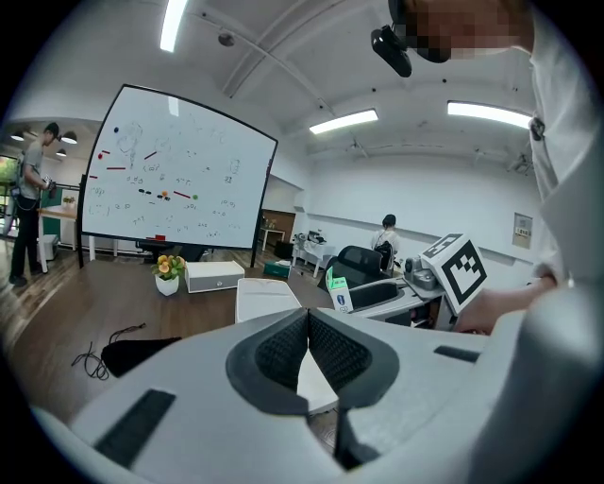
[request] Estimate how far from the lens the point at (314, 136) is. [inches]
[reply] 122.3 in
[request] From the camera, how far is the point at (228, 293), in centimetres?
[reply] 53.6 cm
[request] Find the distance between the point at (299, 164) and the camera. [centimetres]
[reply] 368.3 cm
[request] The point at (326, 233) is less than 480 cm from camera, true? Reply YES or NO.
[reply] YES
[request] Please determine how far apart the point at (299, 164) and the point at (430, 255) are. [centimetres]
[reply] 413.0 cm
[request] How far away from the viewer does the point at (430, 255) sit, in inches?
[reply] 6.0 in
